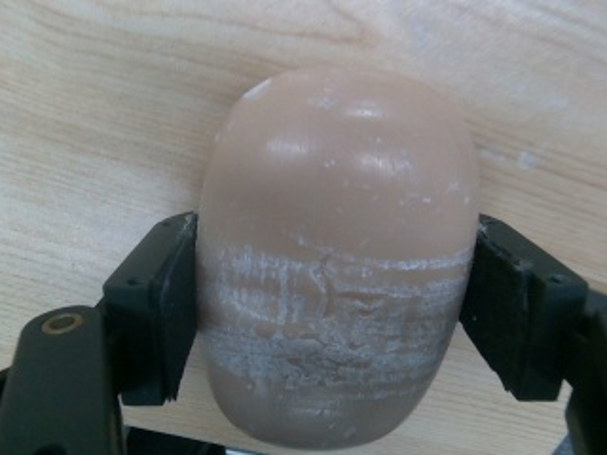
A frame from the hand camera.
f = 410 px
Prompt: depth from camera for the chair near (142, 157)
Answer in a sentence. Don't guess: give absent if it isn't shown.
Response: absent

Prompt: What's the range from the camera to the surface at (61, 116)? Answer in a sentence.
Response: The scene depth at the surface at (61, 116) is 93 millimeters.

